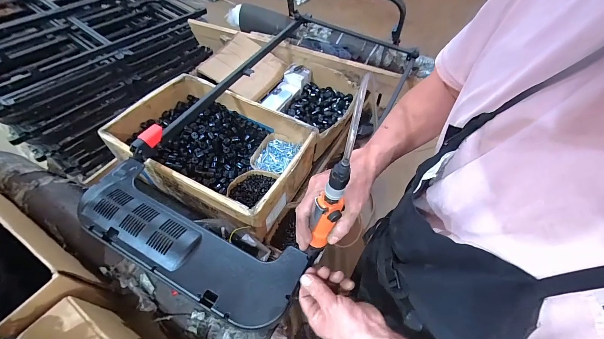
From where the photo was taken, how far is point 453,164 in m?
0.336

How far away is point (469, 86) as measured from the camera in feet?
1.070

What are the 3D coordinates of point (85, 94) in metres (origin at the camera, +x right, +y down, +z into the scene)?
(-1.038, -0.362, 1.327)

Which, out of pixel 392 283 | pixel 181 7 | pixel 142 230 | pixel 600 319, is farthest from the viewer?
pixel 181 7

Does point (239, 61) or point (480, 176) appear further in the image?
point (239, 61)

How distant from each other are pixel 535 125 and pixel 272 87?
96.3cm

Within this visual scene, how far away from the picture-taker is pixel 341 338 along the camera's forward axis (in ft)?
1.241

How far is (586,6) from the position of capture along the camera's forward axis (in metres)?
0.217

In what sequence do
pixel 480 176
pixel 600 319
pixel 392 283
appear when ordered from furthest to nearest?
pixel 392 283 → pixel 480 176 → pixel 600 319

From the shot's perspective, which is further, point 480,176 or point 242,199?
point 242,199

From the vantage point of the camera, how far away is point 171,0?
1789mm

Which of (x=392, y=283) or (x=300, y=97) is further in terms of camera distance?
(x=300, y=97)

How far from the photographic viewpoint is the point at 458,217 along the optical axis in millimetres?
307

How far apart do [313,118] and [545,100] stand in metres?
0.809

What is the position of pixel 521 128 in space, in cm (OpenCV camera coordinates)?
(20.2, -3.8, 25.5)

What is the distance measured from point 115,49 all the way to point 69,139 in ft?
1.643

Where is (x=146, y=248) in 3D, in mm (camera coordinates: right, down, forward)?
(-291, 148, 518)

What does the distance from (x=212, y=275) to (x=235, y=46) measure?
96.3cm

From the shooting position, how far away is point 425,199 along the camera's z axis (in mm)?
358

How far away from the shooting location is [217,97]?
2.976 feet

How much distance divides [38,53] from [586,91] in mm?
2235

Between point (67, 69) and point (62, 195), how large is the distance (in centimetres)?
94.7

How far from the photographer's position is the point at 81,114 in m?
1.365
